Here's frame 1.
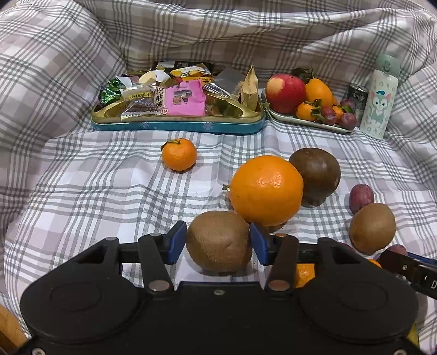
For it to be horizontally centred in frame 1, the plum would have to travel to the left.
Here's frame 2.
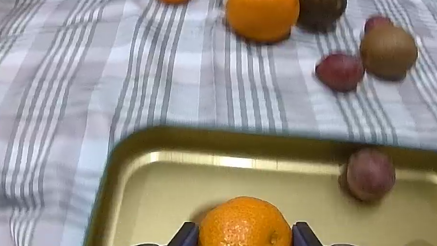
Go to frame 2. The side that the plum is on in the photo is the right.
